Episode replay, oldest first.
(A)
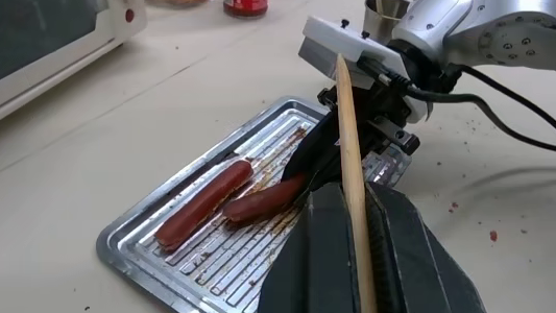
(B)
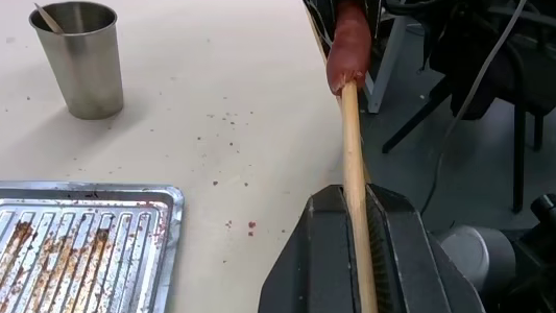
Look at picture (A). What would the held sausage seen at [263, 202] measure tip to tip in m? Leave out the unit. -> 0.059
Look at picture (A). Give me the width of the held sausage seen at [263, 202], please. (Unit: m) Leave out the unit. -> 0.021
